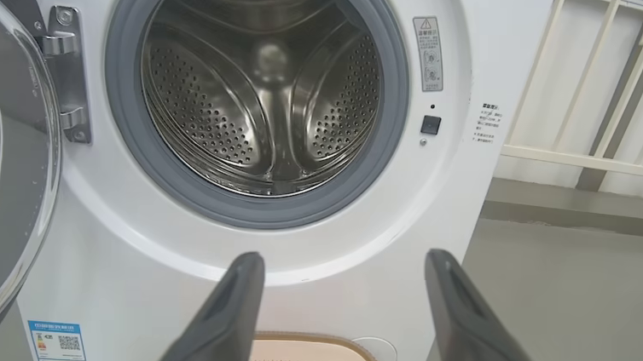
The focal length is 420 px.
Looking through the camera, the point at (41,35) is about 14.5 in away.
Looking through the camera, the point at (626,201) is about 59.7 in away.
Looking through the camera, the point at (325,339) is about 22.2 in away.
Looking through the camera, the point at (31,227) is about 11.9 in away.
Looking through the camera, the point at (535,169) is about 61.5 in away.
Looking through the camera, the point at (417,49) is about 17.6 in away.
